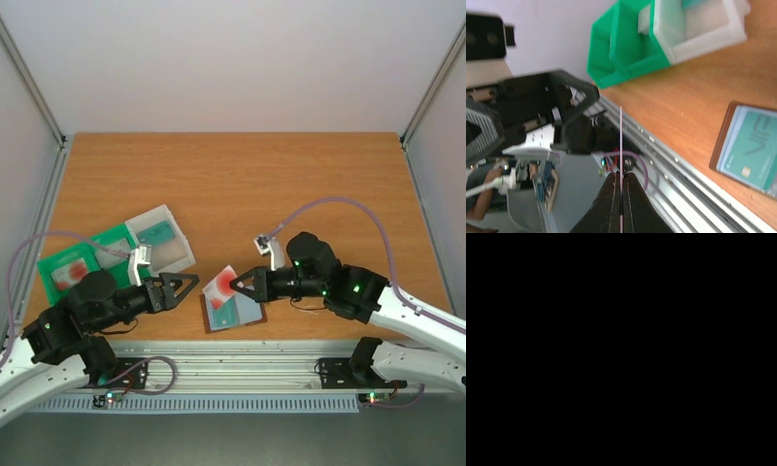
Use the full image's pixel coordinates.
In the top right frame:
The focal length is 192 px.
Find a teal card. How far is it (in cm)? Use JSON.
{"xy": [757, 157], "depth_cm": 23.1}
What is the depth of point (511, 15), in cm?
52.0
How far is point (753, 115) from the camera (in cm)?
24.2
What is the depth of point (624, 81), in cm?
49.5
